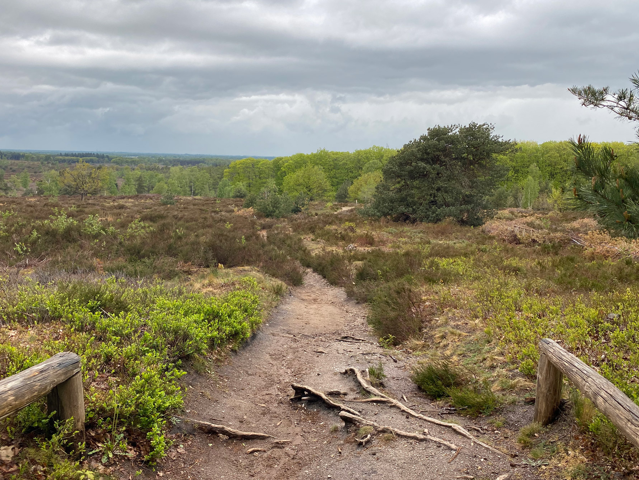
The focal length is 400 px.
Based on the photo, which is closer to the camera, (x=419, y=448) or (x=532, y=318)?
(x=419, y=448)

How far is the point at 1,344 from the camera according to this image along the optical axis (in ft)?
12.3

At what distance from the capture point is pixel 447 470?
3552 mm

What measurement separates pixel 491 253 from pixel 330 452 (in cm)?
1166

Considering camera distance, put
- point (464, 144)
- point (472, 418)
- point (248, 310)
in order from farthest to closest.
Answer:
point (464, 144), point (248, 310), point (472, 418)

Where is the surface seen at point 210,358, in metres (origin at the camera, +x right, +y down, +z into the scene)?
(-1.68, 1.82, 6.18)

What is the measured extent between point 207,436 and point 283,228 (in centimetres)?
2076

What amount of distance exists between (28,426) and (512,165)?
2855 inches

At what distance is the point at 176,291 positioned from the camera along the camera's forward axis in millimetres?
8049

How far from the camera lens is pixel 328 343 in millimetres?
8124

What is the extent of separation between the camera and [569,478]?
314 centimetres

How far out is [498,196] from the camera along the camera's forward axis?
158 ft

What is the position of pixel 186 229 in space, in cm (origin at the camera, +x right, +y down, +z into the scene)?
(-561, -44, 1681)

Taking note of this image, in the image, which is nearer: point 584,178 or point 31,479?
point 31,479

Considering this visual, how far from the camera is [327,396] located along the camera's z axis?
208 inches

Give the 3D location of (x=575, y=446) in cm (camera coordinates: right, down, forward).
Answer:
(218, 176, 349)

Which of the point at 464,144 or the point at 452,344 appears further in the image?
the point at 464,144

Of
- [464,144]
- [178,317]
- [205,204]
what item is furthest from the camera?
[205,204]

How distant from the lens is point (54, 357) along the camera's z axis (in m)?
3.10

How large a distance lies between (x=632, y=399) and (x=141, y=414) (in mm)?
4607

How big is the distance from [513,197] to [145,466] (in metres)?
59.7

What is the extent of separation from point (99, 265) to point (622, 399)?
38.9 ft

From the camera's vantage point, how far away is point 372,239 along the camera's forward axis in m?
19.4
